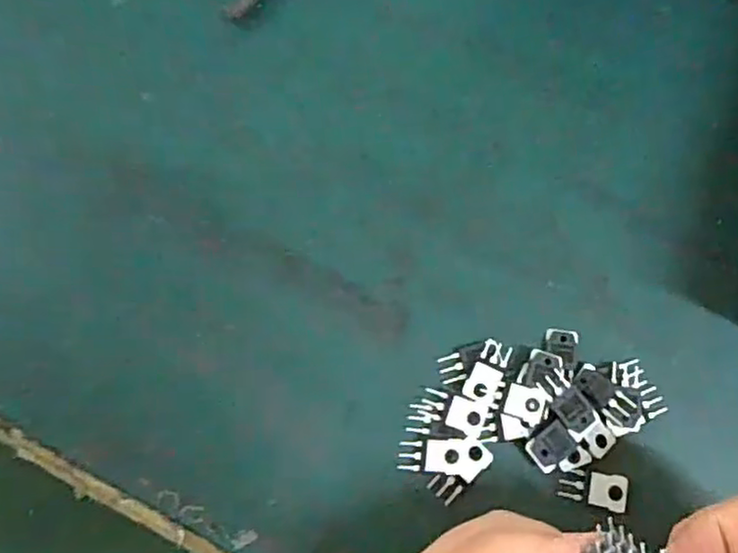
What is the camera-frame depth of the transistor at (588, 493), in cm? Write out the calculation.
Edge pixels: (557, 484), (628, 496)
Actual size parallel to the image plane ≈ 3.3 cm
Apparent size = √((628 - 557)² + (496 - 484)²) = 72 px
Focal length ≈ 640 px
Distance = focal length · actual size / apparent size = 640 · 3.3 / 72 = 29.3 cm
